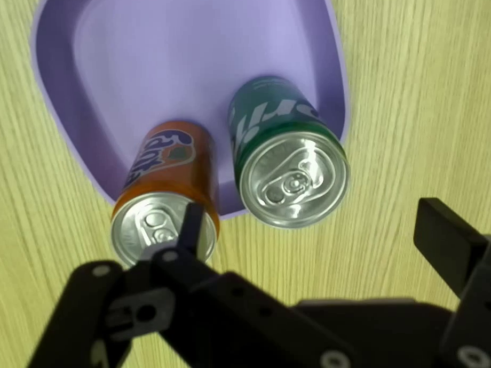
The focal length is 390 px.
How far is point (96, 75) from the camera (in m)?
0.266
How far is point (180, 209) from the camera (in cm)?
18.7
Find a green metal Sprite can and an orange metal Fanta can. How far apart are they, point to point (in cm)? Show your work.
Green metal Sprite can: pixel (292, 174), depth ≈ 18.5 cm
Orange metal Fanta can: pixel (171, 175), depth ≈ 19.9 cm
Difference across the image ≈ 5.9 cm
Depth difference = 19.9 - 18.5 = 1.4 cm
Total distance = √(difference across the image² + depth difference²) = √(5.9² + 1.4²) = 6.1 cm
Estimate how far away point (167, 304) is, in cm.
11.5
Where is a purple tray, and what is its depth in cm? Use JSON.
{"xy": [150, 49], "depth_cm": 26.0}
